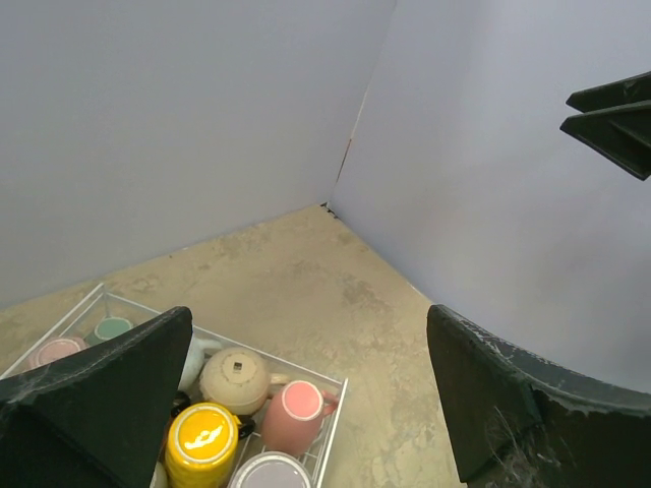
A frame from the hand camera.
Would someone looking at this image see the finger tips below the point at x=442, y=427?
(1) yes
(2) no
2

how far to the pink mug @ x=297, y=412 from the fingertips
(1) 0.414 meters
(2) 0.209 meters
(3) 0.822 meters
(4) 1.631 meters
1

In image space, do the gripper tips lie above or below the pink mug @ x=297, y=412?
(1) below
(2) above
2

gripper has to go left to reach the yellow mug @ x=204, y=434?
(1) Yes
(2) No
1

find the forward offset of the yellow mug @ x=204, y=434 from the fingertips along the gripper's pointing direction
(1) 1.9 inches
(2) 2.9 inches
2

